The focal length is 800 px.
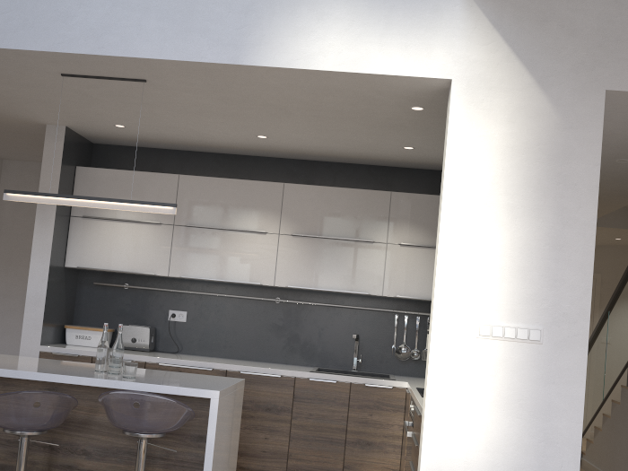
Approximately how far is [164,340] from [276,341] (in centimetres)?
91

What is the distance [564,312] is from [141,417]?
2081 millimetres

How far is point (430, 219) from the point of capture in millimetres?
6009

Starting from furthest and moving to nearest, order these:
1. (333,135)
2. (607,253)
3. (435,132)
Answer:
1. (607,253)
2. (333,135)
3. (435,132)

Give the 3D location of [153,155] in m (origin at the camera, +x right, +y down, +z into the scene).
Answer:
(-1.31, -0.65, 6.54)

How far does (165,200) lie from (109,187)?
462 mm

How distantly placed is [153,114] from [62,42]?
1.23 metres

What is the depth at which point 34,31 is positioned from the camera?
13.7 feet

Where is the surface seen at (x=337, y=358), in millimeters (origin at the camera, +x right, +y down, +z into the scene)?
(188, 972, 6266)

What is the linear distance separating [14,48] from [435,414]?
2.85 m

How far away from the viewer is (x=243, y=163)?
6484 millimetres

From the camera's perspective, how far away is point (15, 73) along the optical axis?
15.2ft

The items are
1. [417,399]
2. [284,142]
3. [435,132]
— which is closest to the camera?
[417,399]

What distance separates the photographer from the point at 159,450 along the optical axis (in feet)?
13.5

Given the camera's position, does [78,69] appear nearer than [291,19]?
No

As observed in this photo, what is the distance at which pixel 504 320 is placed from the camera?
152 inches

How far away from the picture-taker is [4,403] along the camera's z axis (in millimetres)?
3739

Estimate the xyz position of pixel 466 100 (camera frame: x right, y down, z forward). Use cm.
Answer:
(76, -67, 398)

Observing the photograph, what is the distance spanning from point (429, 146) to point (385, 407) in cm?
186

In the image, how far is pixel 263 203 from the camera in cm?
612

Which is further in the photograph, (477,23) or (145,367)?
(145,367)

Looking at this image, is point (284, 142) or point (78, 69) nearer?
point (78, 69)

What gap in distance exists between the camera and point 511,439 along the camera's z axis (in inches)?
149
